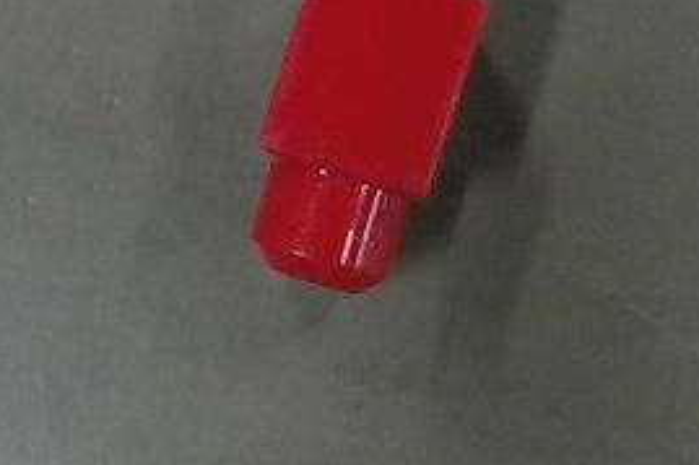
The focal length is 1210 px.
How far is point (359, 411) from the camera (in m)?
0.23
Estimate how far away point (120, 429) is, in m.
0.24
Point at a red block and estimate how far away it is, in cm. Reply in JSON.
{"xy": [370, 87], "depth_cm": 20.8}
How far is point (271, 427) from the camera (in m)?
0.24
